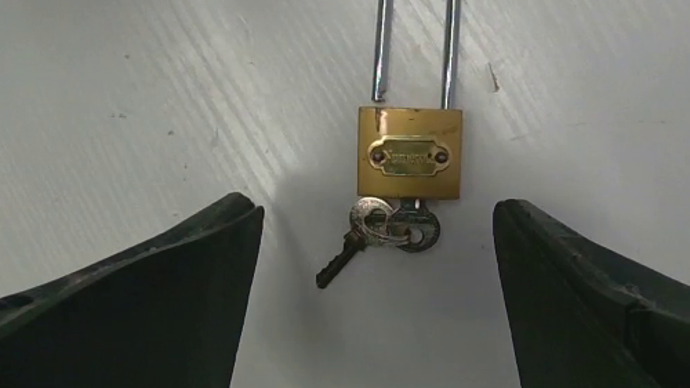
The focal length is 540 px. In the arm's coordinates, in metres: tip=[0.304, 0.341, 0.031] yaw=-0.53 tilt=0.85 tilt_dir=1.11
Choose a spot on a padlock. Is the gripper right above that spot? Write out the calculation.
Padlock: pixel (407, 145)
Going straight down, the gripper lands at: (377, 203)
Gap right in the image ≈ 0.009 m
Gap up in the image ≈ 0.016 m
Image right, in the arm's axes = (cos(yaw), sin(yaw)) = (cos(-0.53), sin(-0.53)) = (0.863, -0.506)
Image up, in the arm's axes = (-sin(yaw), cos(yaw)) = (0.506, 0.863)
Move = gap right * image right + gap up * image up = 0.009 * (0.863, -0.506) + 0.016 * (0.506, 0.863) = (0.016, 0.009) m
Target = tip + move = (0.304, 0.341) + (0.016, 0.009) = (0.320, 0.350) m
Length of the move = sqrt(0.016^2 + 0.009^2) = 0.018 m
Lined up (within 0.02 m)? 0.018 < 0.02, so yes
